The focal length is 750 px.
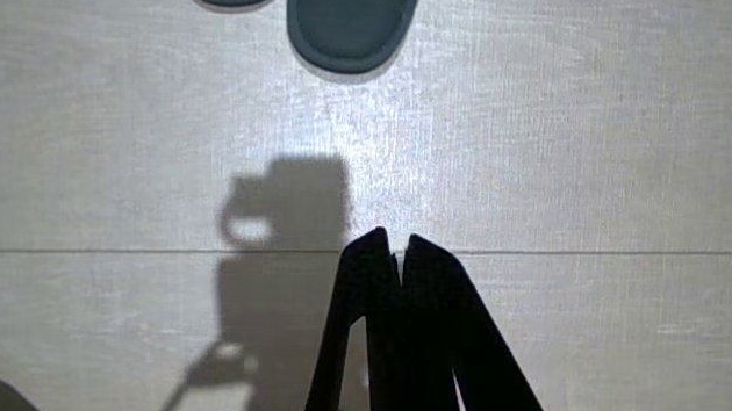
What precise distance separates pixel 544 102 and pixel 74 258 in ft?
1.10

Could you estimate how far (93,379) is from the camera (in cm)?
51.0

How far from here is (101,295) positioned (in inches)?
20.02

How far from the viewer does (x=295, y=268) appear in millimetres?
515

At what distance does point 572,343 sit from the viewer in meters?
0.52

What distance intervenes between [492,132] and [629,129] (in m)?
0.09

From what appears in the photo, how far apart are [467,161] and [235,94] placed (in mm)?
162

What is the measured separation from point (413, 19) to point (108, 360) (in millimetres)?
312

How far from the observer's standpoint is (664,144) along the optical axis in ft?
1.71

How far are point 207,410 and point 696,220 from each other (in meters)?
0.36

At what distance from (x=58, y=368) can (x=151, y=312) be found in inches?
3.05

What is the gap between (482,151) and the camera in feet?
1.69

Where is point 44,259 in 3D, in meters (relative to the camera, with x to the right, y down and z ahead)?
(-0.221, 0.037, 0.506)

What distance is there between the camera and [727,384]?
0.53 meters

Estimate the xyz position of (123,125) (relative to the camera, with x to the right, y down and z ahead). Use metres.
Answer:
(-0.163, -0.053, 0.506)

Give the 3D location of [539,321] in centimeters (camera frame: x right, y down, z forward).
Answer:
(12.1, 8.1, 52.3)

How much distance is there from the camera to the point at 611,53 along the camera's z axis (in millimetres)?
518

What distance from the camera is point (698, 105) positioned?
0.52 meters
